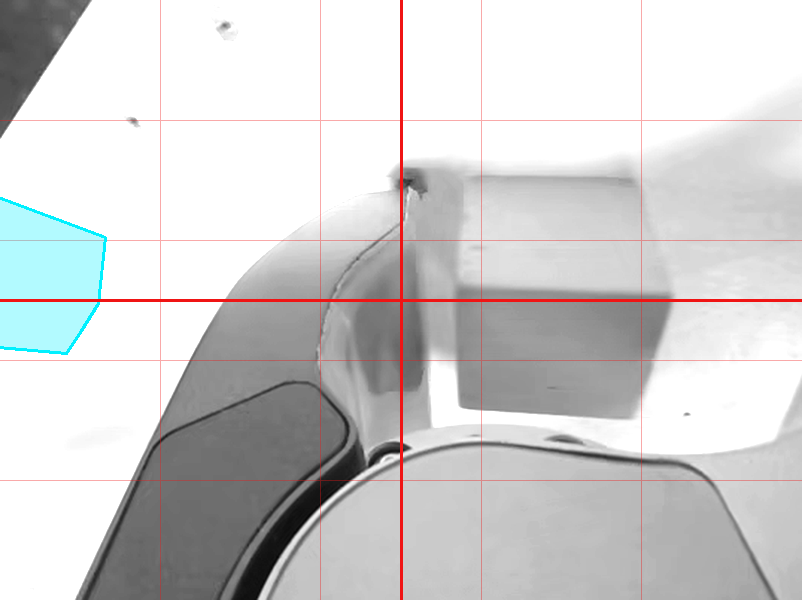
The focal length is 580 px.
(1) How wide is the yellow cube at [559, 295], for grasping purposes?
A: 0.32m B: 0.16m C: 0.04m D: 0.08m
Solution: C
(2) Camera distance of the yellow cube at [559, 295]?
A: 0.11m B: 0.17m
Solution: A
